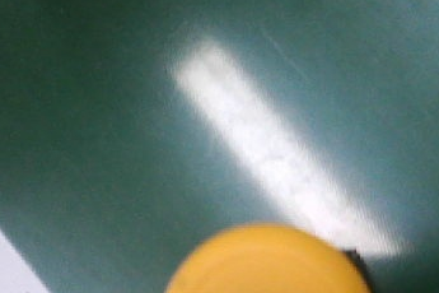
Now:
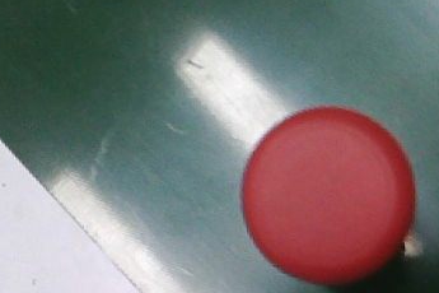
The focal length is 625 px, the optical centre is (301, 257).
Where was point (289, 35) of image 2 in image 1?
[412, 186]
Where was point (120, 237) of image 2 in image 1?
out of view
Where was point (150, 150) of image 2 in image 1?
out of view
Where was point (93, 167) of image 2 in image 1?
out of view
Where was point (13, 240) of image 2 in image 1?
out of view
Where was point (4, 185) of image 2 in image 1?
out of view
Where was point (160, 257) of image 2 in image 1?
out of view
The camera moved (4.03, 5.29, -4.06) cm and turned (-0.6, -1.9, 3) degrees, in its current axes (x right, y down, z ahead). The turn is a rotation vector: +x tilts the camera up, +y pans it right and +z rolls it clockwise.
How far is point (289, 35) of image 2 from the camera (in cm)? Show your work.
Match in image 1: (412, 186)
Lens distortion: small
With the camera's turn undone = (412, 186) rotated by (0.6, 1.9, -3) degrees = (430, 173)
Parallax in x = 430 - 289 = 141 px
Pixels from centre = 430 - 301 = 129 px
Depth = (focal length * move right - pixels from centre * move ahead) / parallax = (625 * 4.03 - 129 * (-4.06)) / 141 = (2518.75 - (-523.74)) / 141 = 3042.49 / 141 = 21.6 cm
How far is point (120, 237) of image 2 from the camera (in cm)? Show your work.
Match in image 1: out of view, so can't triangulate
Depth ≈ 22.2 cm
